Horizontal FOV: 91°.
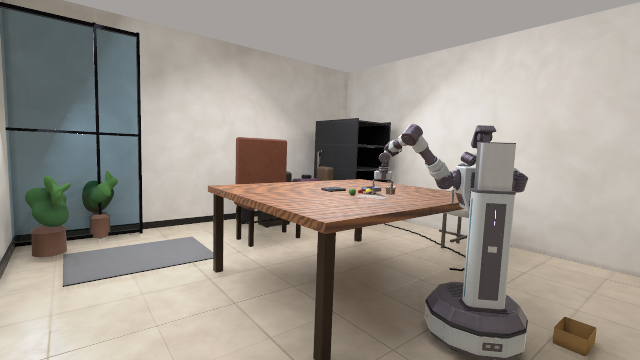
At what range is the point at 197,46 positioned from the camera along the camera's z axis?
4.26 meters

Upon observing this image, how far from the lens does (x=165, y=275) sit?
2.65 meters

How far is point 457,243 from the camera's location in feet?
12.90

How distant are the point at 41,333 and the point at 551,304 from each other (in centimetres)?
340.2

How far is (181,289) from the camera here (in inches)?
94.66

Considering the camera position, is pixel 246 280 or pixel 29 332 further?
pixel 246 280

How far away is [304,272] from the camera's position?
2827mm

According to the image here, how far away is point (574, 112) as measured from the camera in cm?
335.6

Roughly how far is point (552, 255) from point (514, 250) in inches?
14.40

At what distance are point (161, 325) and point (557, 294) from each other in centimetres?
298.0

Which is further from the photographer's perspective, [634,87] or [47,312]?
[634,87]

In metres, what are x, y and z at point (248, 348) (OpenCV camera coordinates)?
(-0.394, 0.928, 1.728)

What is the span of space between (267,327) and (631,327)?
241.0 cm

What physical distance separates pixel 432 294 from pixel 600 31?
10.857 ft

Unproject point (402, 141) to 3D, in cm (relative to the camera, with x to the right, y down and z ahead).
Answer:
(48.8, -22.8, 185.8)

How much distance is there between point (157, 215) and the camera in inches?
163.42

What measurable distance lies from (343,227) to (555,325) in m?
1.70

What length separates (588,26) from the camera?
10.649 ft

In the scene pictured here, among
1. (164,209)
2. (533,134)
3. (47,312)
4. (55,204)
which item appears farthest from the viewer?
(164,209)

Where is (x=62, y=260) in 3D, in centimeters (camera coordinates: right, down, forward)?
(-237.8, 74.3, 289.8)

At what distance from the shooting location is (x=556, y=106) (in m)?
3.48

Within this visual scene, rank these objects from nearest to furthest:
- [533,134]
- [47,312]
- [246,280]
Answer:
[47,312] → [246,280] → [533,134]

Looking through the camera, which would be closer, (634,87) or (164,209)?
(634,87)
